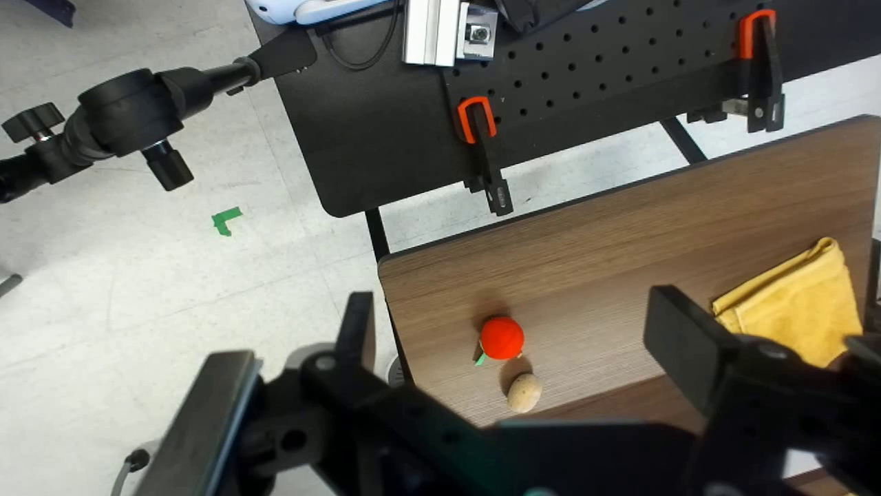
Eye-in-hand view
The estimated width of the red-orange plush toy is 5 centimetres.
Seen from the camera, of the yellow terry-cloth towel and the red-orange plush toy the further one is the yellow terry-cloth towel.
